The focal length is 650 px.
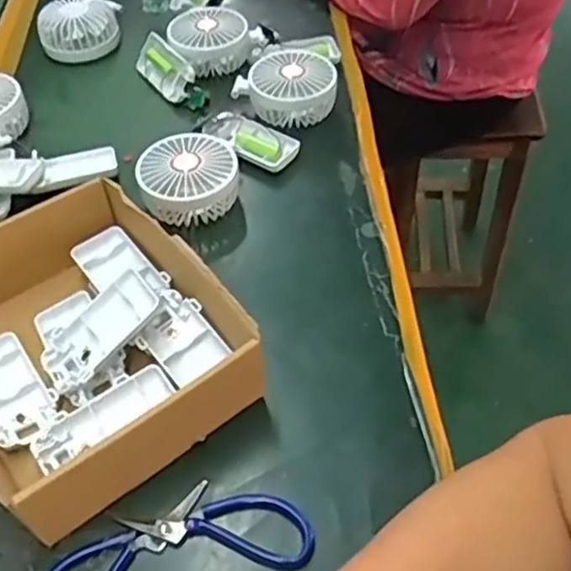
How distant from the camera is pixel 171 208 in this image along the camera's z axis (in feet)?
1.838

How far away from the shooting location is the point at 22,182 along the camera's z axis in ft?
1.883

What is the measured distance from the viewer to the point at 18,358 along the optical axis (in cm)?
48.2

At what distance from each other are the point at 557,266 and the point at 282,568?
113.2cm

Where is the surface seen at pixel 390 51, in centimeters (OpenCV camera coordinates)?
(14.1, -31.7, 88.3)

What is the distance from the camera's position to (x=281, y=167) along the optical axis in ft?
2.031

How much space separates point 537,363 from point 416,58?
0.751 metres

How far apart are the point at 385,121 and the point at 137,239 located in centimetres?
56.3

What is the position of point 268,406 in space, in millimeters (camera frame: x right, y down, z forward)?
(-12, 85, 461)

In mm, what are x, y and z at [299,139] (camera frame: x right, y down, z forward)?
(14, -142, 637)

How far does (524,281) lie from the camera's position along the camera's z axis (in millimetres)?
1329

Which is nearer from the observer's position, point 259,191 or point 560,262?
point 259,191

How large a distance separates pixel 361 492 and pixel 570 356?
1.036m

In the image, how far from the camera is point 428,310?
53.19 inches

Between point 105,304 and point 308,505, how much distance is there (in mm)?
200

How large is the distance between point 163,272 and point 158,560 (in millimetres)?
211

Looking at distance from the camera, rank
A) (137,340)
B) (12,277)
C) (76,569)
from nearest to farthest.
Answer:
(76,569) → (137,340) → (12,277)

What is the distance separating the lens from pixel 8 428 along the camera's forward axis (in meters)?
0.452

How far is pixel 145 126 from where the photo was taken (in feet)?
2.178

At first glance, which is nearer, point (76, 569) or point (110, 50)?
point (76, 569)

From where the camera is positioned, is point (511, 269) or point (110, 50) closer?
point (110, 50)

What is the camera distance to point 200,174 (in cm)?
56.9

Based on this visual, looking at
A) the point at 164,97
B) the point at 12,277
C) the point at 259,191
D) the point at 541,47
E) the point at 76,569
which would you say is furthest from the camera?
the point at 541,47
